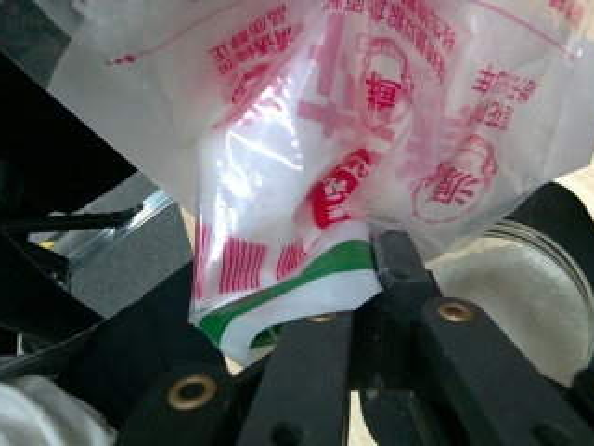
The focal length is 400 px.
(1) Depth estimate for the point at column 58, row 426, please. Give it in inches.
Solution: It's 10.6 in away.
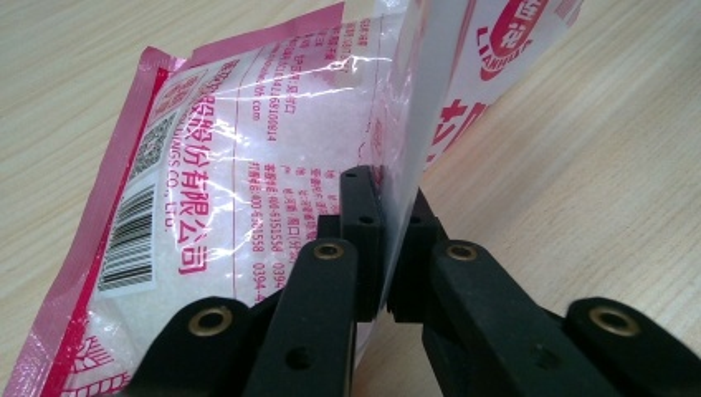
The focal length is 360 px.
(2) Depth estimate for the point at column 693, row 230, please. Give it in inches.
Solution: It's 4.5 in away.
